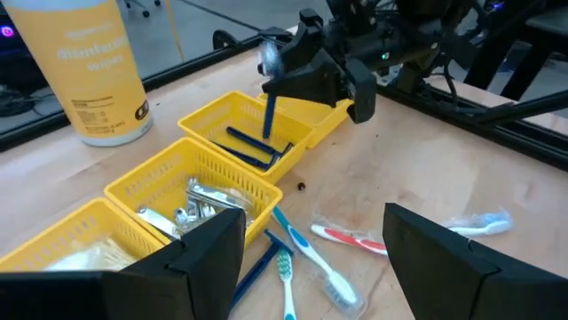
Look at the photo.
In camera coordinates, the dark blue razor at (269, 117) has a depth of 0.334 meters.
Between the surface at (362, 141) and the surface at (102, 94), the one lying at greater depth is the surface at (362, 141).
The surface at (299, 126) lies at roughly 0.397 meters from the camera.
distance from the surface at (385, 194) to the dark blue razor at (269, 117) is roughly 0.188 meters
